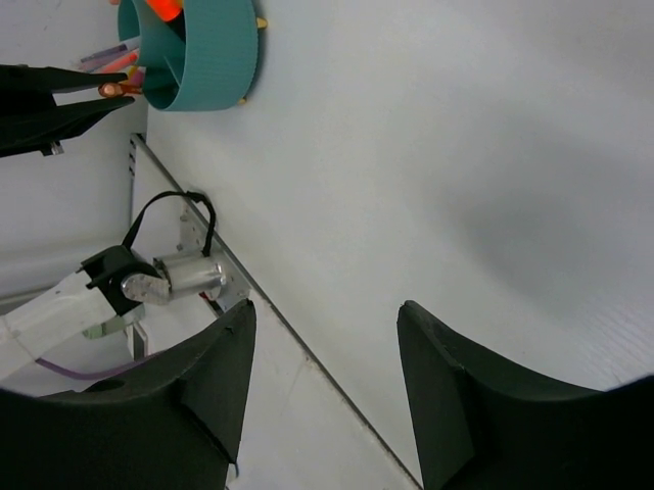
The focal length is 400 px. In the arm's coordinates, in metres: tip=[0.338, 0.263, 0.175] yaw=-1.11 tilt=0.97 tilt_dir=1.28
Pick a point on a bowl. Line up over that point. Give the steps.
Bowl: at (205, 63)
Going straight down, the gripper lands at: (526, 232)
Error right in the image ≈ -0.283 m
Error up in the image ≈ 0.134 m
Image right, in the arm's axes = (cos(yaw), sin(yaw)) = (cos(-1.11), sin(-1.11)) = (0.445, -0.896)
Image up, in the arm's axes = (-sin(yaw), cos(yaw)) = (0.896, 0.445)
Move = error right × image right + error up × image up = -0.283 × (0.445, -0.896) + 0.134 × (0.896, 0.445) = (-0.006, 0.313) m
Goal = tip + move = (0.338, 0.263) + (-0.006, 0.313) = (0.332, 0.576) m
Distance to move = √((-0.006)² + 0.313²) = 0.313 m
Lined up before moving (within 0.02 m)? 0.313 ≥ 0.02, so no
